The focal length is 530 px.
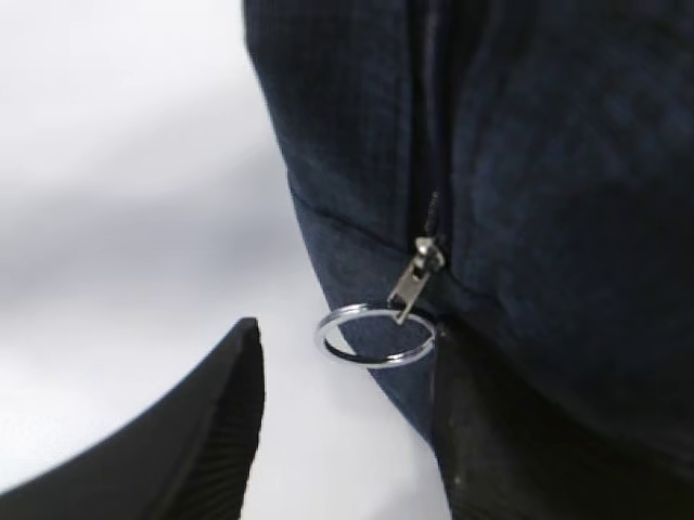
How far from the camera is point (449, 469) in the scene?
103 millimetres

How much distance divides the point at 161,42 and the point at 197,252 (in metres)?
0.17

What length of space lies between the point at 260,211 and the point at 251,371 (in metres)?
0.14

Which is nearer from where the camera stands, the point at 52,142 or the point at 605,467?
the point at 605,467

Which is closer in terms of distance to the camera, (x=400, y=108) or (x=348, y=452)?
(x=400, y=108)

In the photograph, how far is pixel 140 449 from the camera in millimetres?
70

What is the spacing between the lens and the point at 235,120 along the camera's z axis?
0.914 ft

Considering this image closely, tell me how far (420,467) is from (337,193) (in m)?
0.10

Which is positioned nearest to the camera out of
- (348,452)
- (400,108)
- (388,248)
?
(400,108)

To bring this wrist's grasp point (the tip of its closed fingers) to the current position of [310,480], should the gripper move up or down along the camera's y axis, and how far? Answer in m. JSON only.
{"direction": "down", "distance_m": 0.052}

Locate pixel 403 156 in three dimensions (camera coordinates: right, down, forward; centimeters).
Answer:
(1.0, -1.5, 9.5)

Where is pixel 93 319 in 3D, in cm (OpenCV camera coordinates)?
(-10.4, 3.2, 21.8)

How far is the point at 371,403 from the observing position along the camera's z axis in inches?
7.32

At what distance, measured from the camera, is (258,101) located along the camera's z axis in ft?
0.94

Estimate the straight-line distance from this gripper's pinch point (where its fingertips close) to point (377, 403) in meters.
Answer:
0.07

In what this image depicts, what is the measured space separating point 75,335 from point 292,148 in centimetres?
15.2

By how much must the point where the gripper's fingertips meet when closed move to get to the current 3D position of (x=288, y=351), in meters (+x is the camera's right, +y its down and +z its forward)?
(-0.022, 0.016, 0.079)

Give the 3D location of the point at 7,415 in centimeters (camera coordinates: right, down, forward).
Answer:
(-12.6, 6.5, 19.7)

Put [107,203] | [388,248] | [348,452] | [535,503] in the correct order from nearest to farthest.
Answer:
[535,503]
[388,248]
[348,452]
[107,203]

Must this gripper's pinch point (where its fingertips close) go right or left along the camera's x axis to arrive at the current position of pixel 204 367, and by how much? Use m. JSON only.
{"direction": "left", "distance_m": 0.024}

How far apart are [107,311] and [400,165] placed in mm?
169

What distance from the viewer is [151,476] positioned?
0.06 meters

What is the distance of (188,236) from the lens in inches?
9.34

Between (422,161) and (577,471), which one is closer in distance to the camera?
(577,471)

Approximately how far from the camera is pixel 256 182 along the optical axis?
0.25 m

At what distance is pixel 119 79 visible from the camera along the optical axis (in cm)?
30.9

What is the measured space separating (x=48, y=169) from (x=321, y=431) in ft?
0.64
